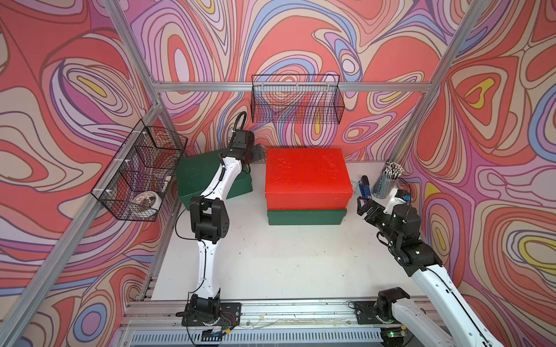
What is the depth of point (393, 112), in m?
1.031
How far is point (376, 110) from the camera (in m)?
1.028
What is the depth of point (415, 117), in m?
1.014
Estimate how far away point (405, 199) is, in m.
0.648
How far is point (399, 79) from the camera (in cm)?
91.5
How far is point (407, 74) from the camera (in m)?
0.901
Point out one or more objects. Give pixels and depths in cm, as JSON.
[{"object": "red shoebox", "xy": [294, 180], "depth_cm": 83.0}, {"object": "teal square clock", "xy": [355, 188], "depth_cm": 107.9}, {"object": "blue black stapler", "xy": [364, 185], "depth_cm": 107.6}, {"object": "mesh cup of pencils", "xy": [385, 185], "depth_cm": 100.4}]
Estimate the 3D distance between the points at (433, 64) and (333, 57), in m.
0.405
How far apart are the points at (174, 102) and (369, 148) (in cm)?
103.9
